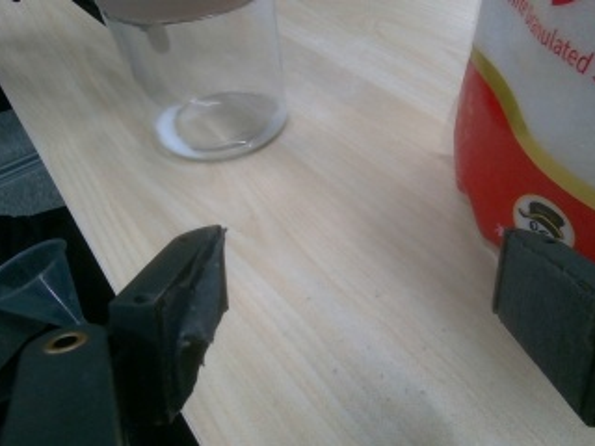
straight-line distance the surface at x=404, y=398 to the surface at x=188, y=309	9 cm.
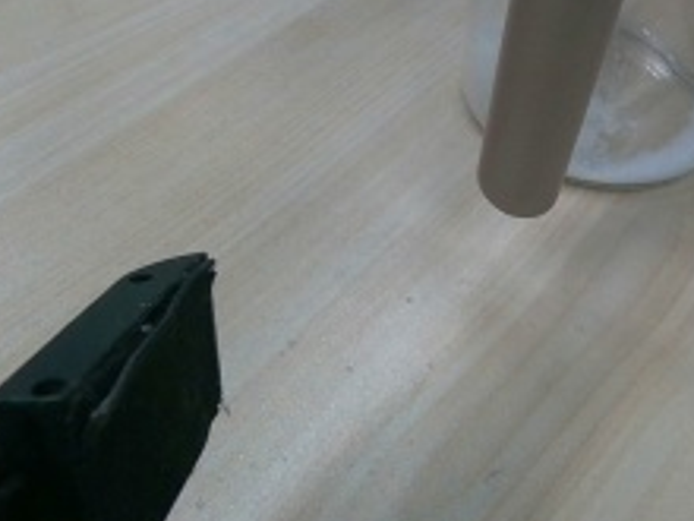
straight-line distance the surface at x=496, y=491 to the surface at x=178, y=225	10 cm.
